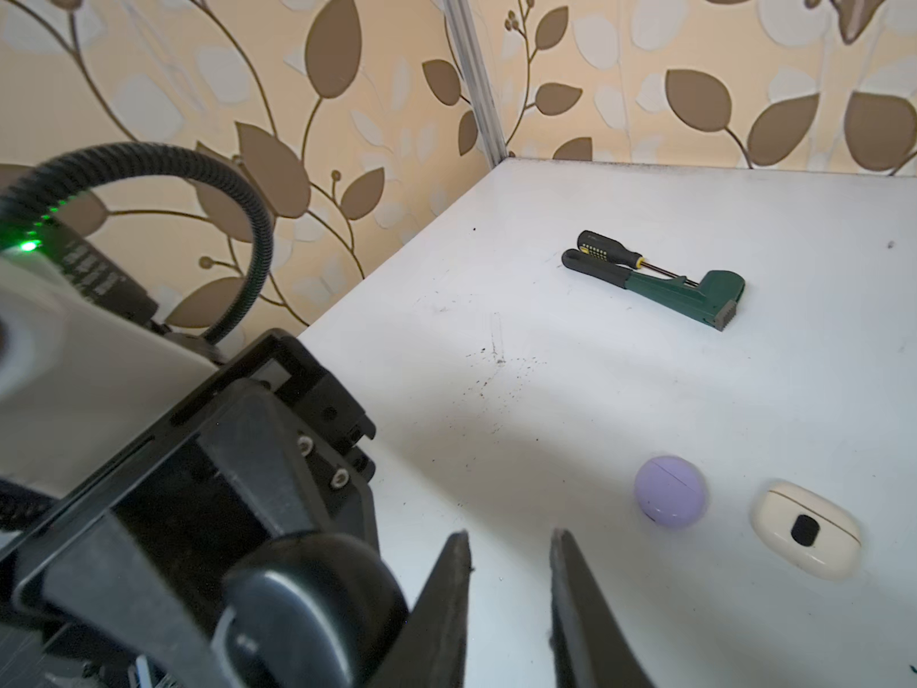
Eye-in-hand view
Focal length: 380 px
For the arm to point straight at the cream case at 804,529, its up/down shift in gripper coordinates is 12.6 cm down.
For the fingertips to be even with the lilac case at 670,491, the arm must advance 15.8 cm.
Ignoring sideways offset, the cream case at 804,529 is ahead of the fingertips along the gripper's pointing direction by 10.8 cm.
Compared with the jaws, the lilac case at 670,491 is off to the right.
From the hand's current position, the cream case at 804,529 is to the right.
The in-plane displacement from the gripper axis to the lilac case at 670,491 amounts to 12.9 cm right and 14.8 cm down.
